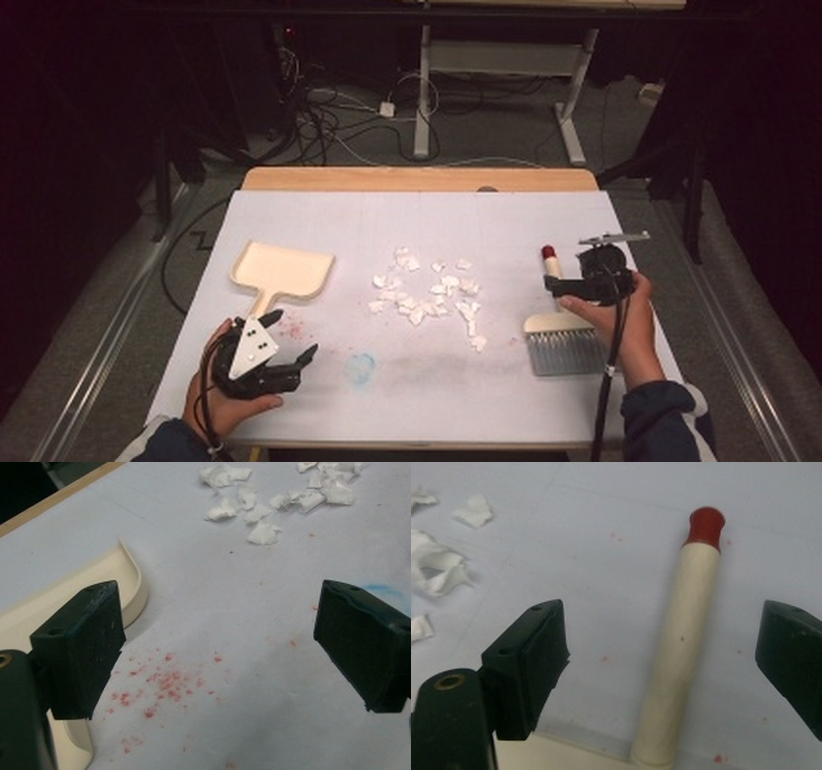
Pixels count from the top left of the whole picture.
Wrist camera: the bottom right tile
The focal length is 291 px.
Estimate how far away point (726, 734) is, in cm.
14.3
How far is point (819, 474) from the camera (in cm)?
20.3
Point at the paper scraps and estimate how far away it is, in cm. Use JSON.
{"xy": [416, 575], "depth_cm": 18.5}
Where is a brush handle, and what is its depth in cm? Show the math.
Location: (683, 643)
Opposite edges: (661, 634), (701, 644)
Apparent size = √((701 - 661)² + (644 - 634)²) = 41 px
Actual size ≈ 2.1 cm
Depth = focal length · actual size / apparent size = 291 · 2.1 / 41 = 14.9 cm
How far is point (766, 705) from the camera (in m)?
0.147
